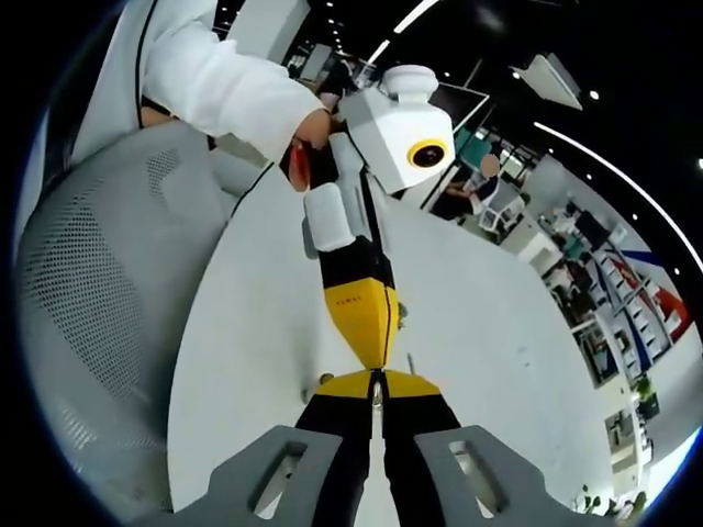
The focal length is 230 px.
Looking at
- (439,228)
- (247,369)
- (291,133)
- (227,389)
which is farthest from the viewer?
(439,228)

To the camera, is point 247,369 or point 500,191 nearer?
point 247,369

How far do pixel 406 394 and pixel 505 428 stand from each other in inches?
12.89

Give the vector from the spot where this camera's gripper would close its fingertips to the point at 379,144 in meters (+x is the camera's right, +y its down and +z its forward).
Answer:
(0.004, -0.137, 0.001)

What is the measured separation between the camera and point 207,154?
22.8 cm

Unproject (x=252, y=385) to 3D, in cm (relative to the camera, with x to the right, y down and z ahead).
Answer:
(-10.5, 10.8, 17.8)

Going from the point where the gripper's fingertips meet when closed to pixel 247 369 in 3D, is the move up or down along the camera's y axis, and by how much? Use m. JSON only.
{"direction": "down", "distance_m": 0.033}

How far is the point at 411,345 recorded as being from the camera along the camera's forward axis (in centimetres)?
29.8

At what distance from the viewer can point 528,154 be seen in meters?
3.940

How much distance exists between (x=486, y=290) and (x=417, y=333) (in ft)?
0.943

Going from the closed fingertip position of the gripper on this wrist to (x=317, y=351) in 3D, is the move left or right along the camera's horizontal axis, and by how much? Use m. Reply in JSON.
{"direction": "left", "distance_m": 0.055}

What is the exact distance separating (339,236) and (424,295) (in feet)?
1.001

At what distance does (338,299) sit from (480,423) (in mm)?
299

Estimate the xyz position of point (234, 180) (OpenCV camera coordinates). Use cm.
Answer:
(-57.3, -38.8, 85.5)

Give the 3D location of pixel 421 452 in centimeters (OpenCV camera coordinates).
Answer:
(1.5, 5.0, 4.8)

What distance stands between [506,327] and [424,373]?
0.289 m

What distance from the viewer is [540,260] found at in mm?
2897

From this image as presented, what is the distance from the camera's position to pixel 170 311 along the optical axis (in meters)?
0.190

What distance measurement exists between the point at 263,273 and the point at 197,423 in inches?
7.56

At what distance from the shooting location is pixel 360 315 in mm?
108

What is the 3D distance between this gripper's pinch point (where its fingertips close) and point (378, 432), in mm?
126

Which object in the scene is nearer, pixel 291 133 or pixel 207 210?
pixel 291 133

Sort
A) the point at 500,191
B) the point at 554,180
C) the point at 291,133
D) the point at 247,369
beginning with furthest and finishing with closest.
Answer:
the point at 554,180
the point at 500,191
the point at 247,369
the point at 291,133

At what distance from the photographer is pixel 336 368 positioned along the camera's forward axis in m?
0.231

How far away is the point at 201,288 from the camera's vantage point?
0.707 feet

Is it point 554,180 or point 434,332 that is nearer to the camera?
point 434,332

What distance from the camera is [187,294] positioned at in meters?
0.218
